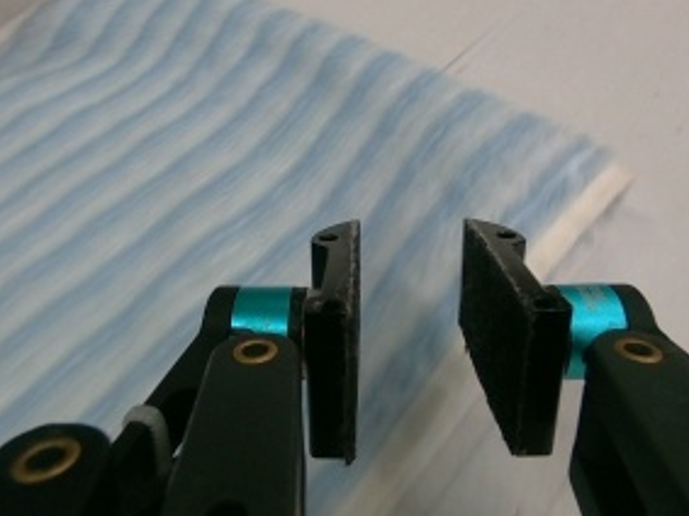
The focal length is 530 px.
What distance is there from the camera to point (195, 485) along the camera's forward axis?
0.049 m

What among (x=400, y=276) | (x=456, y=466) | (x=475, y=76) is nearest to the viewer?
(x=456, y=466)

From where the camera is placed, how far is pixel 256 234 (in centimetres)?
16.9

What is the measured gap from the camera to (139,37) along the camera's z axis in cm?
24.1

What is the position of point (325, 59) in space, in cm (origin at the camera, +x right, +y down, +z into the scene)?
(-0.8, -7.8, 20.6)

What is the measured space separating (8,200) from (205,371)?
0.169m

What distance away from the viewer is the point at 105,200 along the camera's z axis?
0.616ft

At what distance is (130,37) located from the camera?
24.3cm

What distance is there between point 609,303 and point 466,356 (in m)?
0.066

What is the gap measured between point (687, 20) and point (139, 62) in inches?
9.13

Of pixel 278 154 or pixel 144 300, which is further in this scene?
pixel 278 154

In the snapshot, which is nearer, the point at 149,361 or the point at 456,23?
the point at 149,361

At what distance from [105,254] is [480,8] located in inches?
7.24

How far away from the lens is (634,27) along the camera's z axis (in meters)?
0.208

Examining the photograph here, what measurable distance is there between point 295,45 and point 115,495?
7.58 inches

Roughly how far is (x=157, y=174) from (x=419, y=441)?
131mm

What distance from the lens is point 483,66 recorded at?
0.673ft

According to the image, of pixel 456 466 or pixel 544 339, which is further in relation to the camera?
pixel 456 466

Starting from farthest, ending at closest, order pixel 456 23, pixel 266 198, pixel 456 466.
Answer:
pixel 456 23 > pixel 266 198 > pixel 456 466

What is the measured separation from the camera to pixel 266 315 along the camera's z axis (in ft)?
0.264

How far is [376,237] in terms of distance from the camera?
0.527 ft

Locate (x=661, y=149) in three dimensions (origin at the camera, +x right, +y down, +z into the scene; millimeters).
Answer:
(104, -36, 169)

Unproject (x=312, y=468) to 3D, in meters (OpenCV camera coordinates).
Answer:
(-0.007, 0.050, 0.126)
